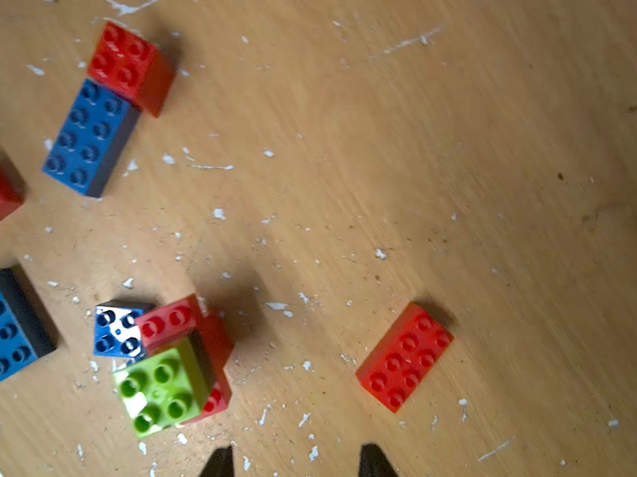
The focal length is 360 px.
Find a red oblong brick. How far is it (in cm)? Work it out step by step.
Pixel: (404, 357)
Opposite edges: (373, 396), (434, 318)
Size in pixels = sqrt((434 - 373)^2 + (396 - 318)^2) = 99 px
Physical size ≈ 6.2 cm
Depth = focal length * physical size / size in pixels = 360 * 6.2 / 99 = 22.5 cm
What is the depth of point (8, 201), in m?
0.238
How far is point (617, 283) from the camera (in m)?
0.258
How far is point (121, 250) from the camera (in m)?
0.253
